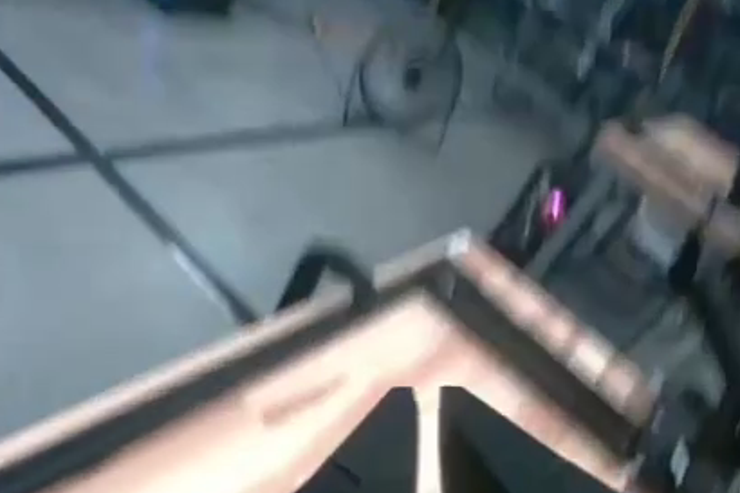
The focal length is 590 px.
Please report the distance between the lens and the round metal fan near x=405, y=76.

around 303.1 centimeters

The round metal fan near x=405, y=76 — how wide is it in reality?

around 57.3 centimeters

